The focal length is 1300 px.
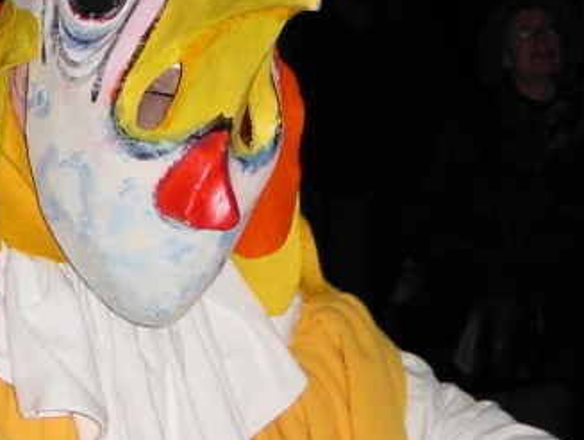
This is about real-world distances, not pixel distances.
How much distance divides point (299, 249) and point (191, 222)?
33cm

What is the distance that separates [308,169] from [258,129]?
300 cm

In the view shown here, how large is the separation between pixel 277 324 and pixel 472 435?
247 mm

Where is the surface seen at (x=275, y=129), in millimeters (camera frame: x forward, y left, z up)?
(1331, 17, 93)

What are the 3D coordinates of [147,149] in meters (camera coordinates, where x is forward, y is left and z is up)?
(1.20, 0.13, 0.07)

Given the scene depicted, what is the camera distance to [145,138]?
1198 millimetres

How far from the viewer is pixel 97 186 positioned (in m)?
1.22

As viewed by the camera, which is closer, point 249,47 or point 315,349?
point 249,47

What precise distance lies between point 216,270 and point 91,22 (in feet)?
0.89

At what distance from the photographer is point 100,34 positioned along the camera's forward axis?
1.23m

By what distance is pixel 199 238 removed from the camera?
1.23m

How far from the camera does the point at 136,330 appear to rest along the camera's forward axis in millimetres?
1371

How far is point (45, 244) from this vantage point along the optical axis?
132 centimetres

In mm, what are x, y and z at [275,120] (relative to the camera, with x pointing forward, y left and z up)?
(1333, 17, 102)

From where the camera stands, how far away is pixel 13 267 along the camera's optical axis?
4.33 ft

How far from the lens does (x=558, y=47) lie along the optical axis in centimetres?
334

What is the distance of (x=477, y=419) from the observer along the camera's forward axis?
1.48 metres

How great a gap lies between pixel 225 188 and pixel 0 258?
281mm

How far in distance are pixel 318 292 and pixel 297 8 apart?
0.52 metres
